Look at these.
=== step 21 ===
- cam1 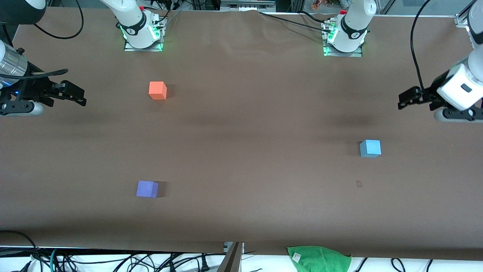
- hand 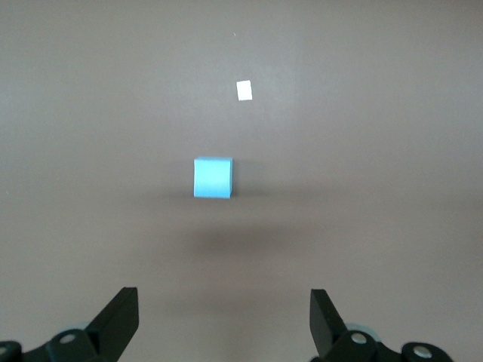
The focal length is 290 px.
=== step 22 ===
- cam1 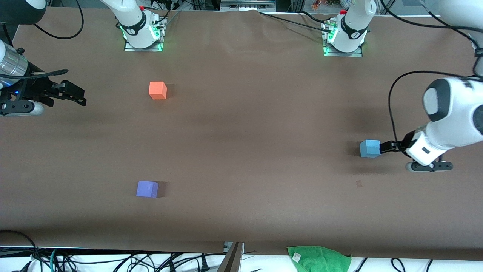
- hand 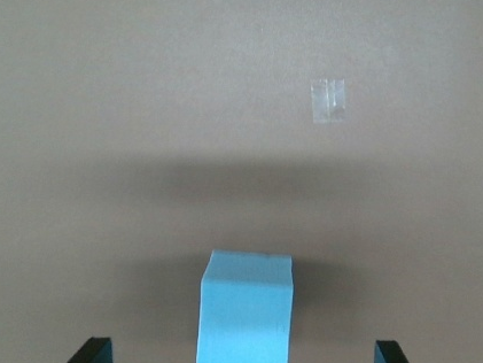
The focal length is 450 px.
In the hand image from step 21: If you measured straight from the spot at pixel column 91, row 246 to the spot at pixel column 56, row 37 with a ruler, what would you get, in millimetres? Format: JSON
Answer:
{"answer_mm": 370}
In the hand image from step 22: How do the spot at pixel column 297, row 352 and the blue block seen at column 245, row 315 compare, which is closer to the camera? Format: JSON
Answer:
{"answer": "blue block seen at column 245, row 315"}
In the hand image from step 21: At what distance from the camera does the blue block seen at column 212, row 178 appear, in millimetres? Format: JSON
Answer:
{"answer_mm": 471}
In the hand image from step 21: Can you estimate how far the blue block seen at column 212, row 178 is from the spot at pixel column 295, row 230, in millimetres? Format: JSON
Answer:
{"answer_mm": 189}
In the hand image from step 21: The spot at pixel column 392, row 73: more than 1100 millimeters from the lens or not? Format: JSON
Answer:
{"answer": false}
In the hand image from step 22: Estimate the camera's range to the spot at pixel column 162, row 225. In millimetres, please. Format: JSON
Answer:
{"answer_mm": 329}
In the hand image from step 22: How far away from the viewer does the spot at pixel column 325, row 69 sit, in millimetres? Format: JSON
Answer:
{"answer_mm": 302}
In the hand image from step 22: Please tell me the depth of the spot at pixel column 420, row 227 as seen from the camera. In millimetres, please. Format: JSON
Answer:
{"answer_mm": 317}
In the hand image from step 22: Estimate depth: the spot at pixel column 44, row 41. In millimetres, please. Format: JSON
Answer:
{"answer_mm": 311}
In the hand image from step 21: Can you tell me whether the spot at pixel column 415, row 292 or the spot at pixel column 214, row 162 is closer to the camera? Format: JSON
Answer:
{"answer": "spot at pixel column 214, row 162"}
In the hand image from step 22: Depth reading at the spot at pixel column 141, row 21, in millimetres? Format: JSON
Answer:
{"answer_mm": 304}
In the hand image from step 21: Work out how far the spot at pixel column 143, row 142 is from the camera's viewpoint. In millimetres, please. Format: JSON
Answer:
{"answer_mm": 513}
